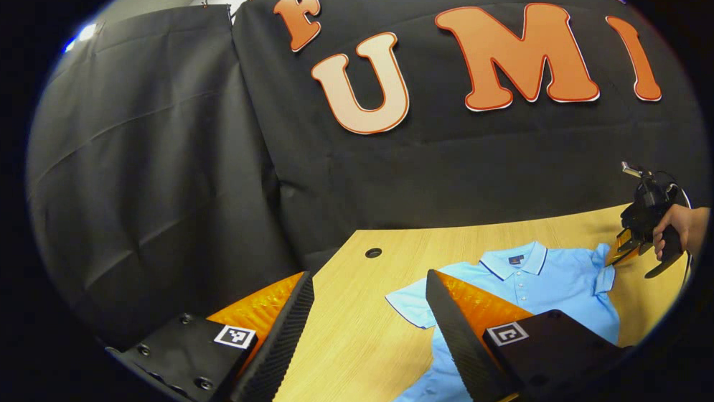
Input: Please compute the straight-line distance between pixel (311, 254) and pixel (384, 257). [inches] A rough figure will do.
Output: 15 inches
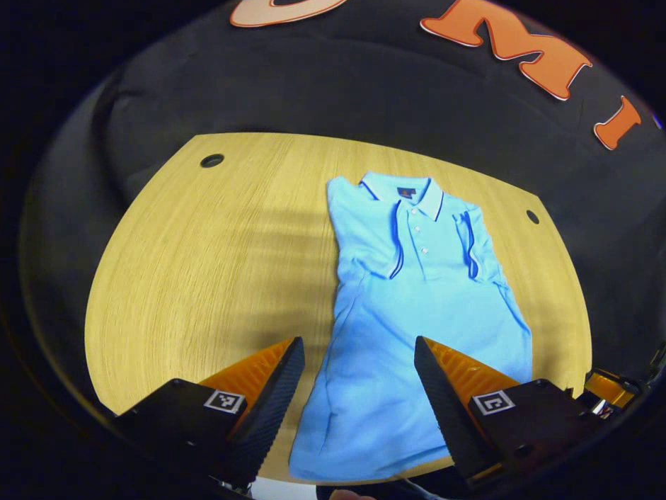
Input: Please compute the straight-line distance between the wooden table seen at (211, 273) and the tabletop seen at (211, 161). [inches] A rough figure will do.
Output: 13 inches
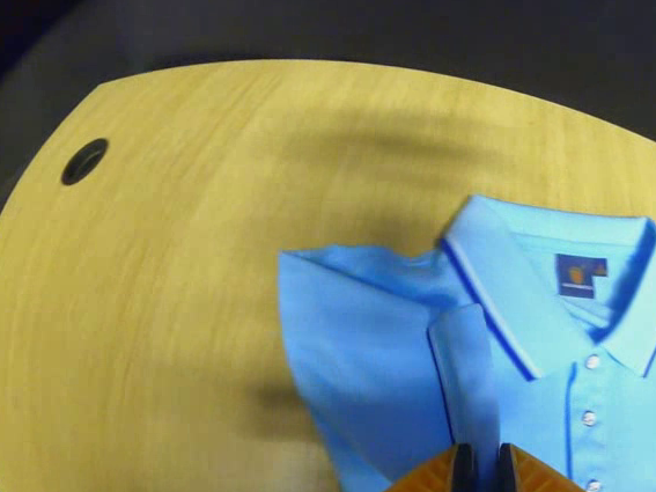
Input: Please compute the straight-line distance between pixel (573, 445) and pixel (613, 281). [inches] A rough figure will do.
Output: 5 inches
